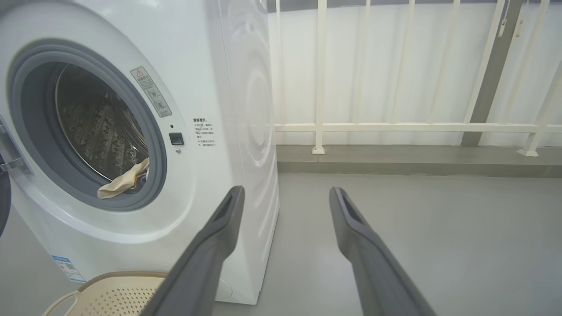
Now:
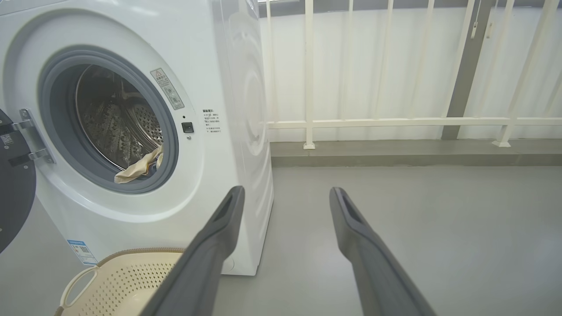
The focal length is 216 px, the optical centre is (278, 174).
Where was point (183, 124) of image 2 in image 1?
[171, 135]
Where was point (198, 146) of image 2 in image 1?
[189, 161]
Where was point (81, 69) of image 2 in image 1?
[59, 68]
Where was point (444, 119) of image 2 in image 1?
[466, 125]
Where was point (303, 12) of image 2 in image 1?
[315, 6]
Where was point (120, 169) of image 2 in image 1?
[107, 181]
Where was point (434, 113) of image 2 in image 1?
[456, 118]
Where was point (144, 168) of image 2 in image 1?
[131, 181]
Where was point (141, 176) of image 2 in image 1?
[128, 190]
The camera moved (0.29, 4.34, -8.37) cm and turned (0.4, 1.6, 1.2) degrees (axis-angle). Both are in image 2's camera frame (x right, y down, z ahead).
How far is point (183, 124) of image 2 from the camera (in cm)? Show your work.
Same point in image 1: (171, 135)
Lens distortion: small
Without the rotation = (171, 135) rotated by (-0.4, -1.6, -1.2) degrees = (163, 138)
Shift in x = 163 − 183 = -20 px
Pixels from centre = 163 − 278 = -115 px
Depth = (focal length × move right − pixels from centre × move ahead) ÷ shift = (216 × 0.29 − (-115) × (-8.37)) ÷ (-20) = (62.64 − 962.55) ÷ (-20) = -899.91 ÷ (-20) = 45.0 cm
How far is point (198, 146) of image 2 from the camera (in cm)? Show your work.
Same point in image 1: (189, 161)
Lens distortion: small
Without the rotation = (189, 161) rotated by (-0.4, -1.6, -1.2) degrees = (182, 164)
Shift in y = 164 − 146 = 18 px
Pixels from centre = 164 − 174 = -10 px
Depth = (focal length × move down − pixels from centre × move ahead) ÷ shift = (216 × 4.34 − (-10) × (-8.37)) ÷ 18 = (937.44 − 83.7) ÷ 18 = 853.74 ÷ 18 = 47.4 cm
